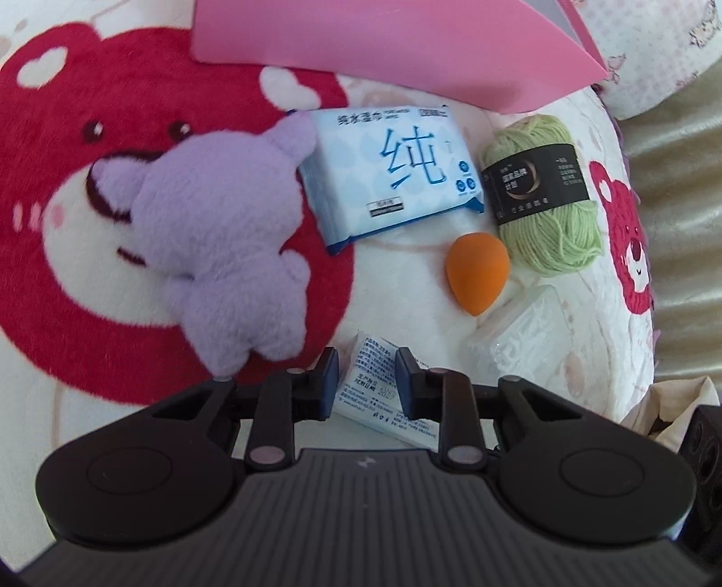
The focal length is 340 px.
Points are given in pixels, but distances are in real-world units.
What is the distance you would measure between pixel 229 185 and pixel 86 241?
0.078 meters

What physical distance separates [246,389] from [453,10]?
19.7cm

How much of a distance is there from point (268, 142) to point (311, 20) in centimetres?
7.3

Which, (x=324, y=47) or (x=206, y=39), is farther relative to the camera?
(x=324, y=47)

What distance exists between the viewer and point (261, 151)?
0.133 meters

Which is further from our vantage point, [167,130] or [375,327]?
[375,327]

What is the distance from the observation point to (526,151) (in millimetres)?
196

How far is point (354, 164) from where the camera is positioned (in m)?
0.175

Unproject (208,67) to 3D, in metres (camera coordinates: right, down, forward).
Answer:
(-0.090, -0.121, 0.152)

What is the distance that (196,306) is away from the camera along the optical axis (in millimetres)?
119

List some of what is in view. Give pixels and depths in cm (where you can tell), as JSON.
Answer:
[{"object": "purple plush toy", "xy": [217, 253], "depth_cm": 12.1}, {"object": "plush bear-print blanket", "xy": [68, 316]}, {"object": "orange egg-shaped makeup sponge", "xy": [476, 271], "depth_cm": 19.0}, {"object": "blue-and-white wet wipes pack", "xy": [397, 176], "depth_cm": 18.6}, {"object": "pink cardboard box", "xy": [384, 50], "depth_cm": 17.0}, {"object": "black label", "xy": [542, 199], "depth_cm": 19.7}]

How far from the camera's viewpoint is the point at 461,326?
212 mm

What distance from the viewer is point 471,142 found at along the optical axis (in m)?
0.242

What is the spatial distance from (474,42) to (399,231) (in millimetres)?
131

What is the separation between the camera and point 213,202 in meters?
0.119

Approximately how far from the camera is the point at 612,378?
0.310m

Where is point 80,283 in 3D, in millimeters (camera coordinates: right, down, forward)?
(-129, 3, 113)

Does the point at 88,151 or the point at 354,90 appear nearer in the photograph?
the point at 88,151
